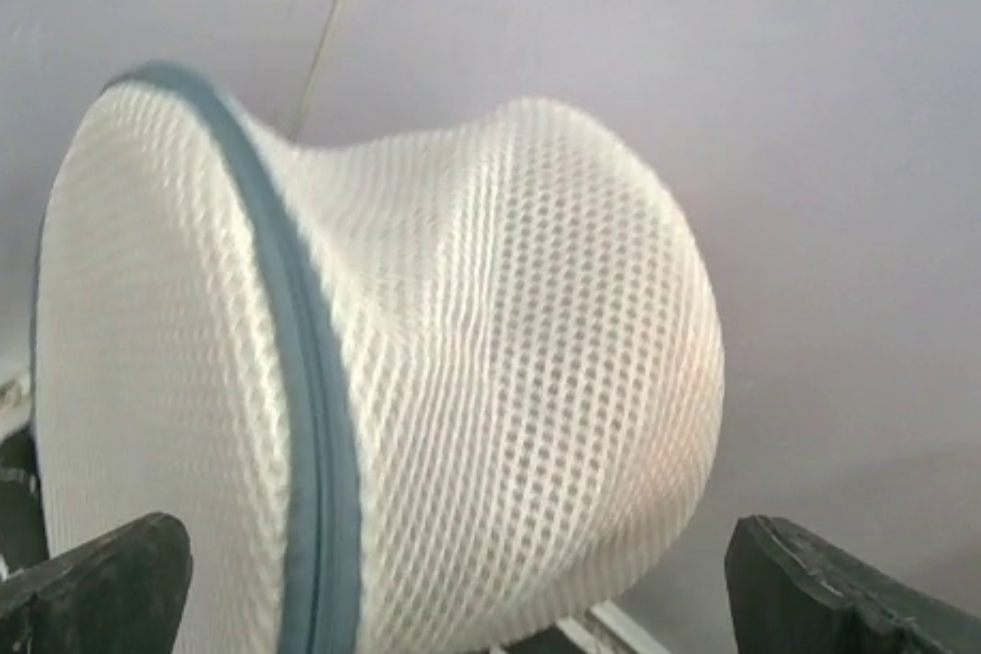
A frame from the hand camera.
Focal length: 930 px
Is the robot's tool lined up with the laundry bag @ (x=381, y=353), allowing 32 millimeters of error? Write 1 for yes and 0 for no.
1
How much more must the gripper move forward for its fingers to be level with the laundry bag @ (x=381, y=353) in millimetres? A rough figure will do.
About 37 millimeters.
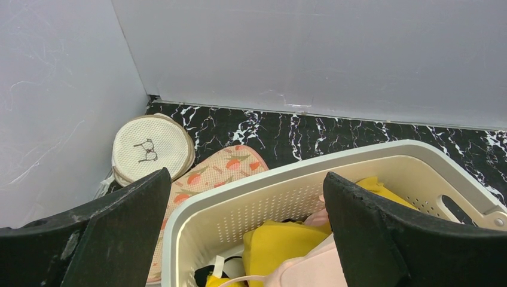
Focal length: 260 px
How much more must the gripper move forward for its fingers to be level with the round lid @ (x=153, y=144) in millimetres? A rough figure will do.
About 270 millimeters.
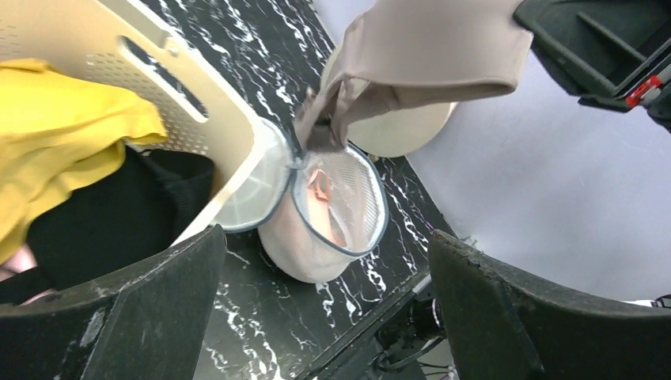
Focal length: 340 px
How much more must the gripper move forward for its fingers to be level with the basket @ (x=87, y=35) in millimetres? A rough figure will do.
About 253 millimeters.
